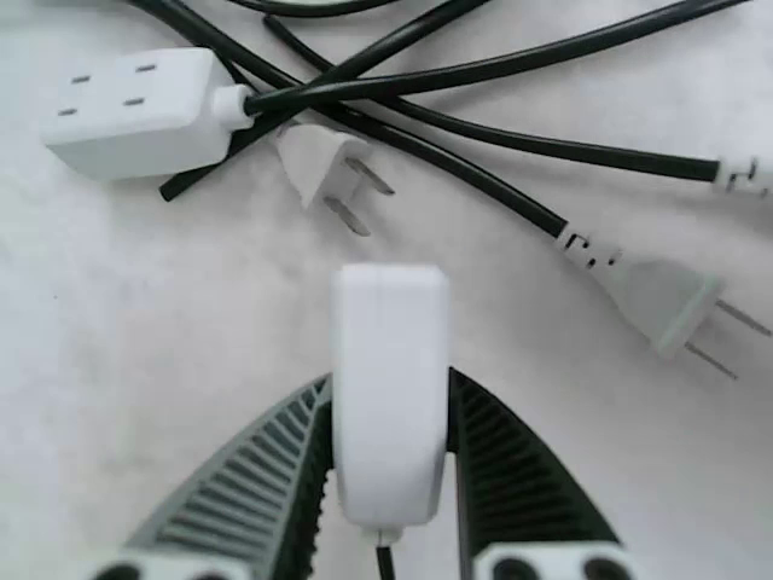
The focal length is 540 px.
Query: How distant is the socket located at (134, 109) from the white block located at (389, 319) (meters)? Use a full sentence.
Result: Between the white block and the socket, the distance is 0.099 metres.
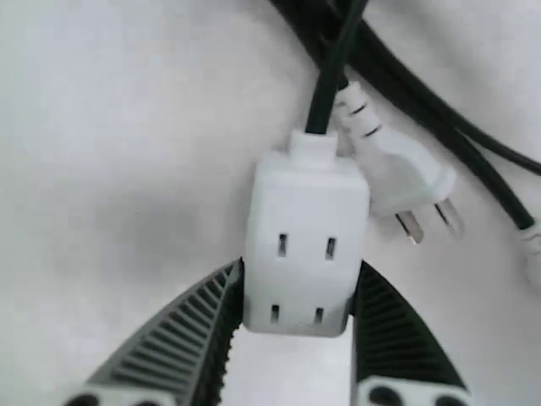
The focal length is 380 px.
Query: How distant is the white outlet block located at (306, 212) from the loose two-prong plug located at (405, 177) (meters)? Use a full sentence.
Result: Between the loose two-prong plug and the white outlet block, the distance is 0.036 metres.
